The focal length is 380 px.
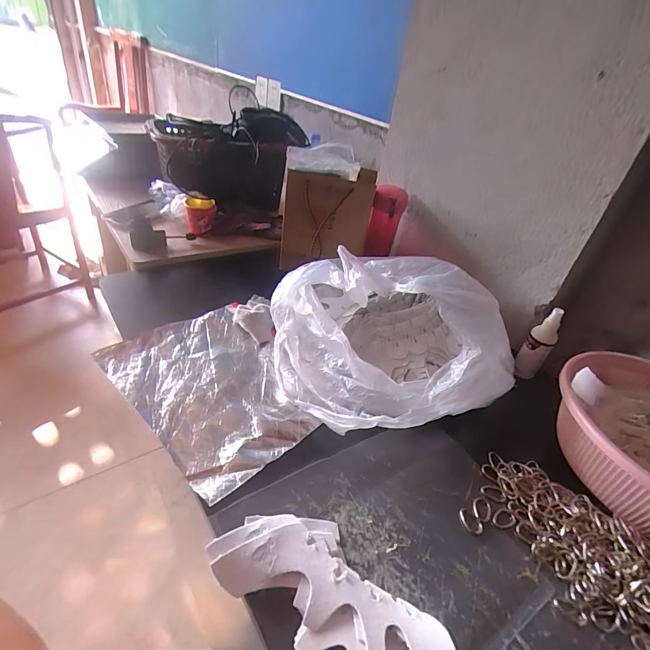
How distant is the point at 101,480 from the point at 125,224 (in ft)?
2.681

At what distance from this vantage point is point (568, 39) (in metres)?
0.546

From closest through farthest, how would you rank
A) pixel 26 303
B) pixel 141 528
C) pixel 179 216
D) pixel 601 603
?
pixel 601 603
pixel 179 216
pixel 141 528
pixel 26 303

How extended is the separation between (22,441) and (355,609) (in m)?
1.374

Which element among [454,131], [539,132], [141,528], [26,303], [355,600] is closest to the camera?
[355,600]

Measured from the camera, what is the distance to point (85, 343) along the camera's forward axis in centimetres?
162.1

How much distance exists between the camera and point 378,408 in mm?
502

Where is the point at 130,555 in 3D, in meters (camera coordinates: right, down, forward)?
(-0.523, 0.621, 1.014)

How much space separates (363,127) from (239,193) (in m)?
0.385

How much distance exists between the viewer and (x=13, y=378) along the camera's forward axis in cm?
146.0

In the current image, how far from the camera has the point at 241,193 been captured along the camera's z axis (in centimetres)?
105.8

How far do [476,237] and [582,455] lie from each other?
0.418 m

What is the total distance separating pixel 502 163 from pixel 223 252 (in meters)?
0.591

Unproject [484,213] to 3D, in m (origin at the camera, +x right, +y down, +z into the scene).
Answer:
(0.302, -0.211, 0.713)

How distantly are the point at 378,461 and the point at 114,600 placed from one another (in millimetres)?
904

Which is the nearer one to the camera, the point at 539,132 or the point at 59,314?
the point at 539,132

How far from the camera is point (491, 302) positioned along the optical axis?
1.705ft

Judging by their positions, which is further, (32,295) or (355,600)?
(32,295)

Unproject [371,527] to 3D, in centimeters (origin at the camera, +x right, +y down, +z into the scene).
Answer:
(4.9, 21.7, 40.3)

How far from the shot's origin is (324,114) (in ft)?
3.712

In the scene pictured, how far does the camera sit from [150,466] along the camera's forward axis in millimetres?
1190

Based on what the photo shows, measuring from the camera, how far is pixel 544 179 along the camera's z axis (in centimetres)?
61.6
